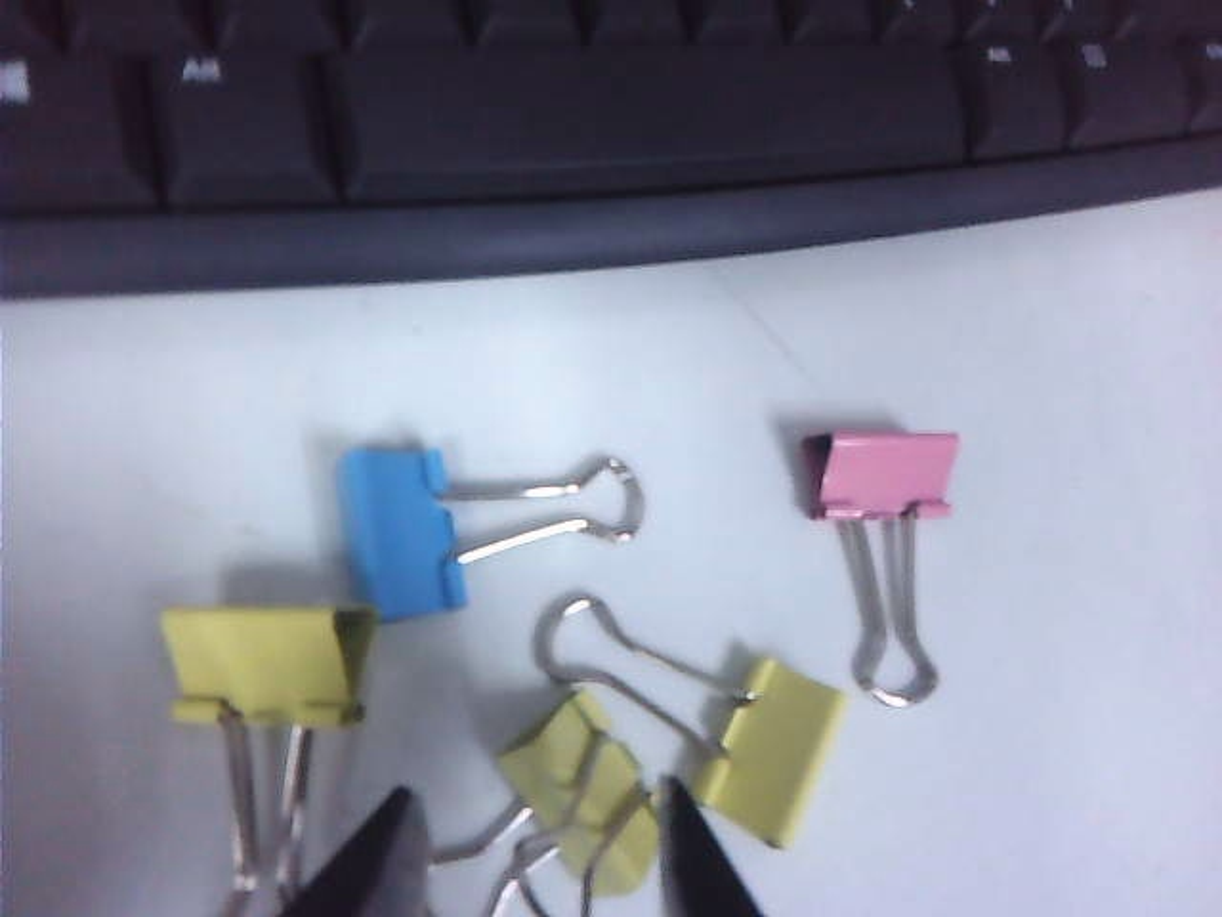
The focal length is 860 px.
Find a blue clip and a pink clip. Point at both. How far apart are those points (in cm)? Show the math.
Blue clip: at (409, 562), depth ≈ 12.9 cm
Pink clip: at (871, 476), depth ≈ 15.5 cm
Difference in the image plane ≈ 7.7 cm
Depth difference = 15.5 - 12.9 = 2.6 cm
Total distance = sqrt(difference in the image plane^2 + depth difference^2) = sqrt(7.7^2 + 2.6^2) = 8.1 cm
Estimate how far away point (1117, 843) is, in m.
0.160
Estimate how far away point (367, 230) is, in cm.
13.0
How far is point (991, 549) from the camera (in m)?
0.167
